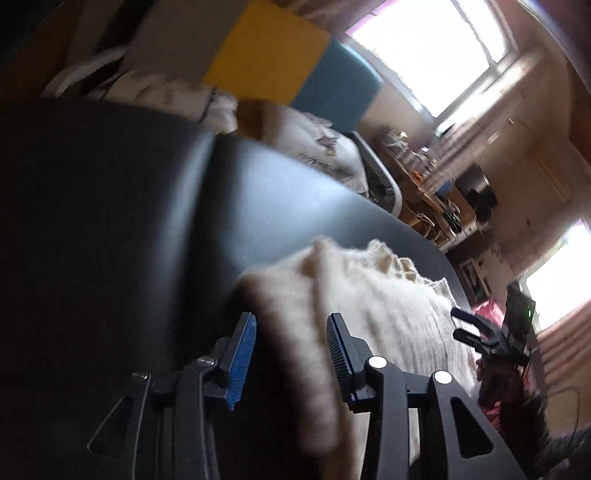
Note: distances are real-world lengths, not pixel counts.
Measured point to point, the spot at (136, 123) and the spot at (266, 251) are 0.249m apart.
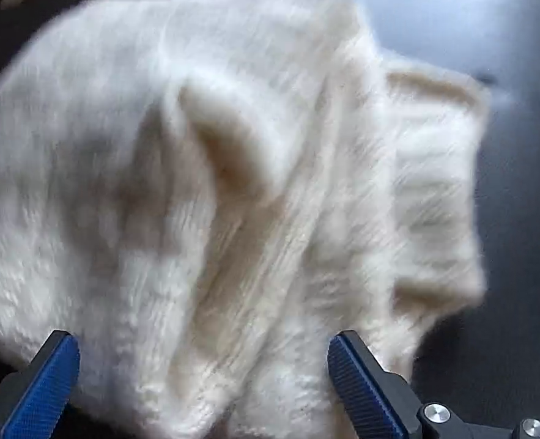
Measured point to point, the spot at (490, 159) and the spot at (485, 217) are 0.036m apart.
